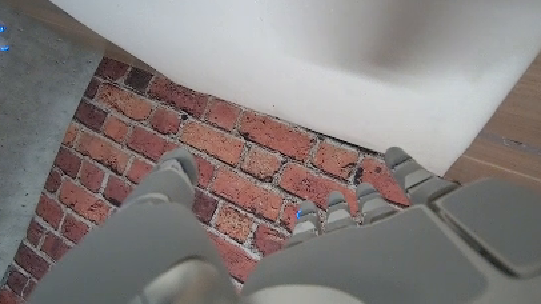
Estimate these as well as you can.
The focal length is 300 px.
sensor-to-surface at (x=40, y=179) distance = 97.6 cm
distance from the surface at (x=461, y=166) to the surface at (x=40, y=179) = 114.3 cm
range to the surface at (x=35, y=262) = 88.0 cm
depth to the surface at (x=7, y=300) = 89.5 cm
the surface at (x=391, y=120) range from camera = 34.5 cm
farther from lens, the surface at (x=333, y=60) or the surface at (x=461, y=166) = the surface at (x=461, y=166)
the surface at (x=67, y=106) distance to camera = 97.2 cm
